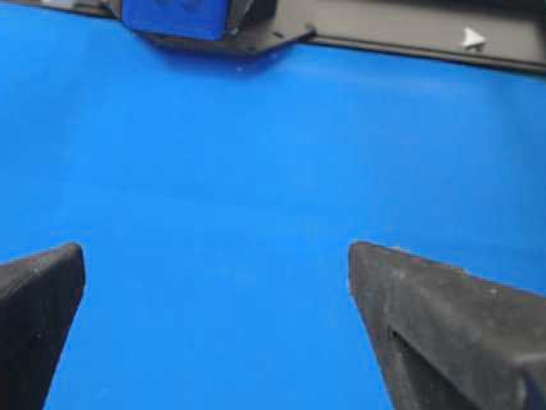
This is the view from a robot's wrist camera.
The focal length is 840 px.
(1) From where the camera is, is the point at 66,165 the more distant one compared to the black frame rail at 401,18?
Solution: no
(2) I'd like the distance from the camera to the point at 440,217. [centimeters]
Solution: approx. 62.4 cm
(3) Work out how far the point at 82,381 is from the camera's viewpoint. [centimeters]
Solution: approx. 45.9 cm
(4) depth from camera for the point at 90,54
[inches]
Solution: approx. 27.6 in
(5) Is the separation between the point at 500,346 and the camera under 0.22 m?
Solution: yes
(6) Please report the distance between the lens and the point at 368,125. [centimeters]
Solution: approx. 69.1 cm
